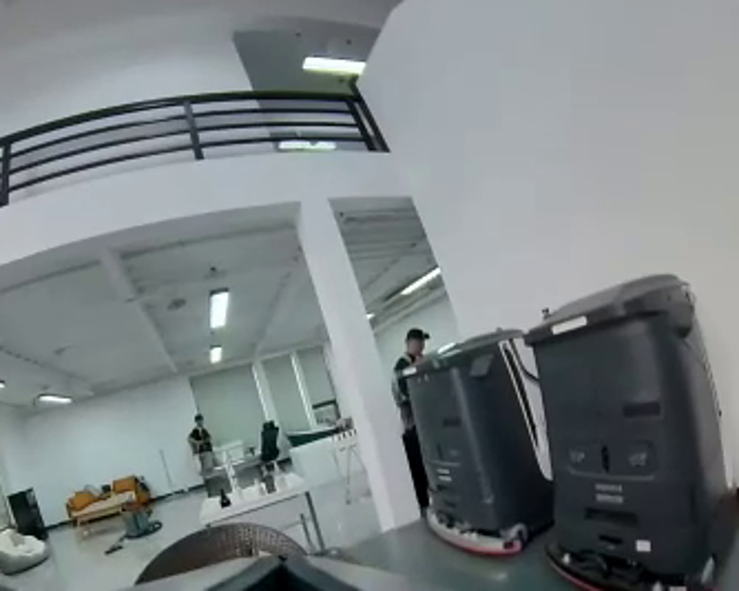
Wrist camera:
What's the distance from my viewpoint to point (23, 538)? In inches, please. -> 80.6 inches
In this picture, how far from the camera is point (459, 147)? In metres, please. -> 2.245 metres
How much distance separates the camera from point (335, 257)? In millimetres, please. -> 2229 millimetres
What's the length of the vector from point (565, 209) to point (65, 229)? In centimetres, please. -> 274.9 centimetres
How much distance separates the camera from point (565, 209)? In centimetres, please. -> 171.5 centimetres
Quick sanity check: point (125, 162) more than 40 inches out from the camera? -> yes
